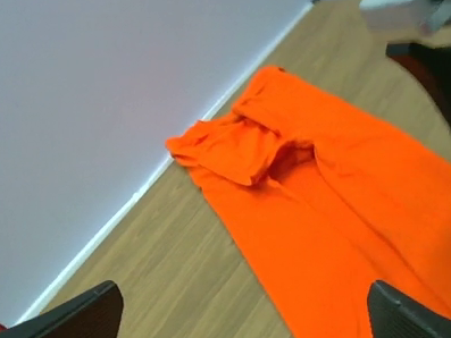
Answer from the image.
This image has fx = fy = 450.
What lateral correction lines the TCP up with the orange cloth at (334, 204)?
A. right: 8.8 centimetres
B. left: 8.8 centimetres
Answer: A
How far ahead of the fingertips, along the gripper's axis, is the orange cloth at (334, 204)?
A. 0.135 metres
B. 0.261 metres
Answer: B
